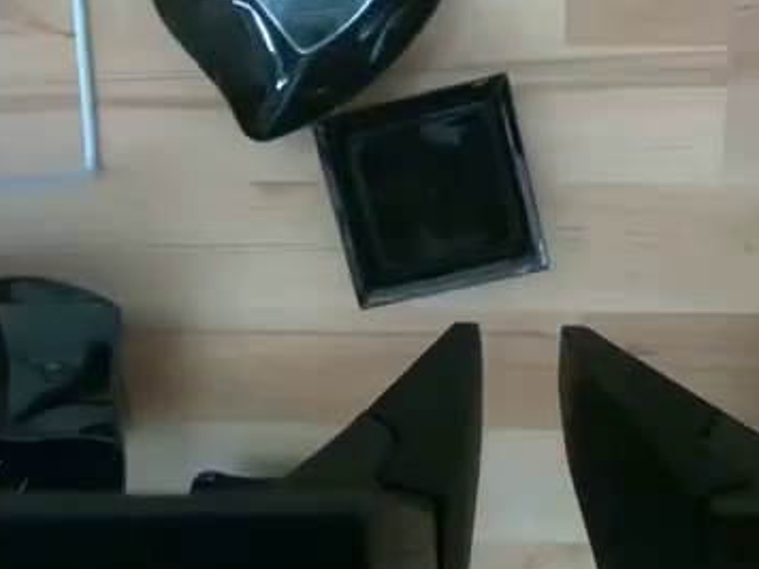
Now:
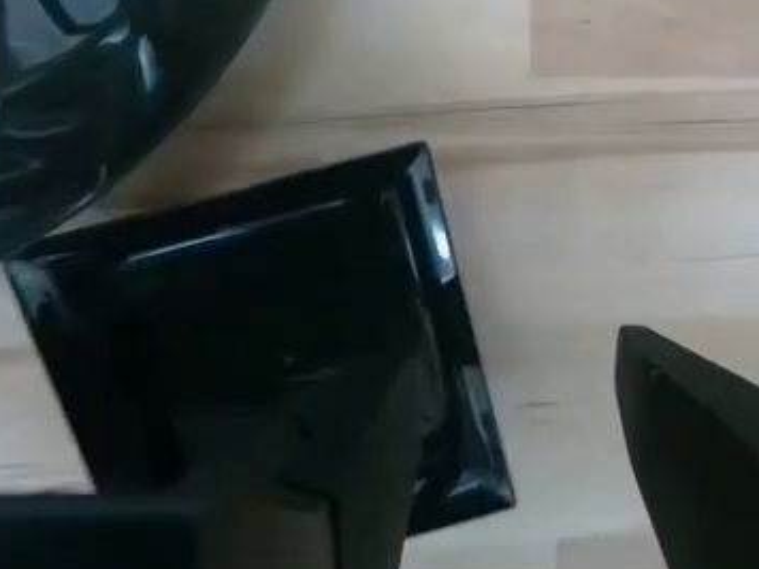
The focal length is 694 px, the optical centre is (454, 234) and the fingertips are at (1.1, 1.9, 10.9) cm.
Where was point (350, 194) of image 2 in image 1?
[468, 104]
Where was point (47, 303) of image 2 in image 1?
[328, 152]
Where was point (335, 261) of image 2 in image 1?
[461, 135]
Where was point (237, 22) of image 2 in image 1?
[420, 20]
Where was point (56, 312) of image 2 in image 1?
[329, 158]
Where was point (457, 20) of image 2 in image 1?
[527, 16]
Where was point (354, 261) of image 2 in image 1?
[471, 136]
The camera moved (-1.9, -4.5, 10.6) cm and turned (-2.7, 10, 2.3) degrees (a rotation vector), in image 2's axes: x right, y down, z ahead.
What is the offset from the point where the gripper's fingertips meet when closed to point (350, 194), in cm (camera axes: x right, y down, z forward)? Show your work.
In image 1: (468, 104)
Lens distortion: small
Without the rotation = (468, 104) rotated by (2.7, -10, -2.3) degrees = (339, 70)
Parallax in y = 70 - 194 = -124 px
Pixels from centre = 70 - 234 = -164 px
Depth = (focal length * move down - pixels from centre * move ahead) / parallax = (694 * (-4.5) - (-164) * 10.6) / (-124) = (-3123 - (-1738.4)) / (-124) = -1384.6 / (-124) = 11.2 cm
Right of the camera = (x - centre x) * depth / focal length = (350 - 454) * 11.2 / 694 = -1.7 cm
Down from the camera = (y - centre y) * depth / focal length = (194 - 234) * 11.2 / 694 = -0.6 cm
From the fingertips = (right, down, depth) - fingertips = (-1.7, -0.6, 11.2) - (1.1, 1.9, 10.9) = (-2.8, -2.5, 0.3) cm
Between the fingers? no
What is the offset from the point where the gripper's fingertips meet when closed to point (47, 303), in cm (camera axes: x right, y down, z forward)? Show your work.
In image 1: (328, 152)
Lens distortion: small
Without the rotation = (328, 152) rotated by (2.7, -10, -2.3) degrees = (192, 122)
Parallax in y = 122 - 303 = -181 px
Pixels from centre = 122 - 234 = -112 px
Depth = (focal length * move down - pixels from centre * move ahead) / parallax = (694 * (-4.5) - (-112) * 10.6) / (-181) = (-3123 - (-1187.2)) / (-181) = -1935.8 / (-181) = 10.7 cm
Right of the camera = (x - centre x) * depth / focal length = (47 - 454) * 10.7 / 694 = -6.3 cm
Down from the camera = (y - centre y) * depth / focal length = (303 - 234) * 10.7 / 694 = 1.1 cm
From the fingertips = (right, down, depth) - fingertips = (-6.3, 1.1, 10.7) - (1.1, 1.9, 10.9) = (-7.4, -0.8, -0.2) cm
Between the fingers? no
